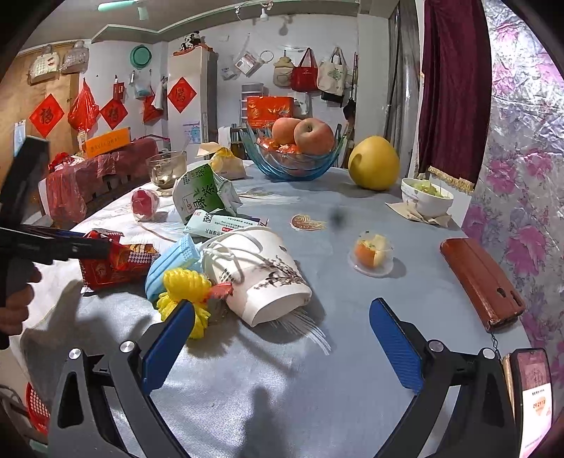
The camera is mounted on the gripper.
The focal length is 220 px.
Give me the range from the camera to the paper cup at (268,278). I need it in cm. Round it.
16 cm
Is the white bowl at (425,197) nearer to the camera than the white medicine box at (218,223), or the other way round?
The white medicine box
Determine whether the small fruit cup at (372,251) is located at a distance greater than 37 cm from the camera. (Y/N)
N
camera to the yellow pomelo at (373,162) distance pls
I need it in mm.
416 mm
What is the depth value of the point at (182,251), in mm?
167 mm
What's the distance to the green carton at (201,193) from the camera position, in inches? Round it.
12 in
